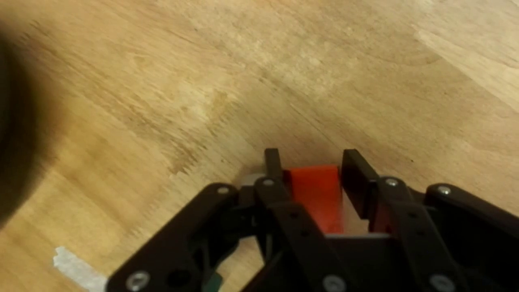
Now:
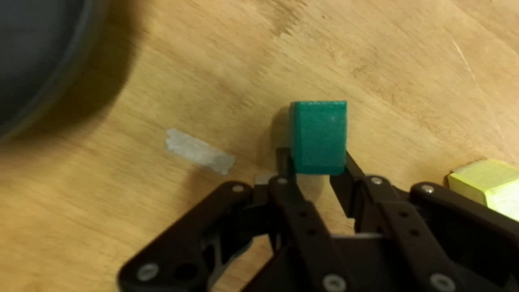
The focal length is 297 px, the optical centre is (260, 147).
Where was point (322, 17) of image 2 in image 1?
[221, 161]
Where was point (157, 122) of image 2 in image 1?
[48, 238]
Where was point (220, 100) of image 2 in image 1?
[110, 227]
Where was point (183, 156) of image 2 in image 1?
[65, 275]
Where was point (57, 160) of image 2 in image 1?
out of view
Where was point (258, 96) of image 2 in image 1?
[147, 228]
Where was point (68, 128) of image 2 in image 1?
out of view
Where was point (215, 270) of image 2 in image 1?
on the gripper
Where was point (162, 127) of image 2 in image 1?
[52, 244]
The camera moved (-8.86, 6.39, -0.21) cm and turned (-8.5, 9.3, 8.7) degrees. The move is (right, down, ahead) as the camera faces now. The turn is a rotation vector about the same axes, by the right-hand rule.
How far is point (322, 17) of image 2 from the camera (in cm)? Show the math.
In image 1: (221, 161)
Lens distortion: small
Corrected for the turn = (221, 161) rotated by (8.5, -9.3, -8.7) degrees = (170, 126)
Parallax in x = 170 - 322 = -152 px
Pixels from centre = 170 - 260 = -90 px
Depth = (focal length × move right - pixels from centre × move ahead) / parallax = (297 × (-8.86) - (-90) × (-0.21)) / (-152) = (-2631.42 - 18.9) / (-152) = -2650.32 / (-152) = 17.4 cm
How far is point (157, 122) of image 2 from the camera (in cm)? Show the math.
In image 1: (48, 238)
Lens distortion: small
Corrected for the turn = (48, 238) rotated by (8.5, -9.3, -8.7) degrees = (-7, 238)
Parallax in x = -7 - 157 = -164 px
Pixels from centre = -7 - 260 = -267 px
Depth = (focal length × move right - pixels from centre × move ahead) / parallax = (297 × (-8.86) - (-267) × (-0.21)) / (-164) = (-2631.42 - 56.07) / (-164) = -2687.49 / (-164) = 16.4 cm
